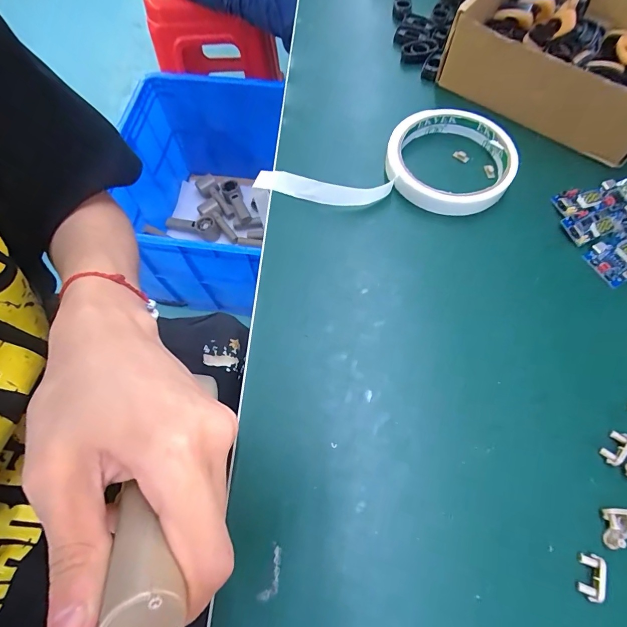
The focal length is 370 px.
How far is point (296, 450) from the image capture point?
204 millimetres

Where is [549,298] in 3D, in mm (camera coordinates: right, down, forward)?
(156, -10, 241)

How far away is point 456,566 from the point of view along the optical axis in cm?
18.1

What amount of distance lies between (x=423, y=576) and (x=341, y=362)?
0.377ft

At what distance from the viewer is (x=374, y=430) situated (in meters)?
0.207

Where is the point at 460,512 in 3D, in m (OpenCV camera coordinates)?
(0.077, 0.104, 0.191)

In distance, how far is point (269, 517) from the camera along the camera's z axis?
0.191m

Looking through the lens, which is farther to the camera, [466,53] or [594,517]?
[466,53]

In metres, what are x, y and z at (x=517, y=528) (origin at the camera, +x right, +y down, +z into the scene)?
(0.105, 0.110, 0.187)

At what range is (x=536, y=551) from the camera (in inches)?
7.19

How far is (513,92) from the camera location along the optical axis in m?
0.280

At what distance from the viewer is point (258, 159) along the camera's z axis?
1.103 metres

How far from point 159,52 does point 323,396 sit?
99.1 centimetres

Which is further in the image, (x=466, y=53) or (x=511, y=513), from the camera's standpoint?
(x=466, y=53)

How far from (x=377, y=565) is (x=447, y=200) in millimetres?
224

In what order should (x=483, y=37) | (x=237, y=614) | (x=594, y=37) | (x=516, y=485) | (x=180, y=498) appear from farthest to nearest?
(x=594, y=37) → (x=483, y=37) → (x=516, y=485) → (x=237, y=614) → (x=180, y=498)

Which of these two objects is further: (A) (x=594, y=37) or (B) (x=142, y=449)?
(A) (x=594, y=37)

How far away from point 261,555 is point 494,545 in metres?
0.118

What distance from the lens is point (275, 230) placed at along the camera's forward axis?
264 mm

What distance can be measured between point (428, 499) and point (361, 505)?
0.118ft

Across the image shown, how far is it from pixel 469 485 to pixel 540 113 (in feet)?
0.919

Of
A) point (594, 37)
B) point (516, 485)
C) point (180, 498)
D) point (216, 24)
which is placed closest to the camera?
point (180, 498)

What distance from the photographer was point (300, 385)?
0.709 ft
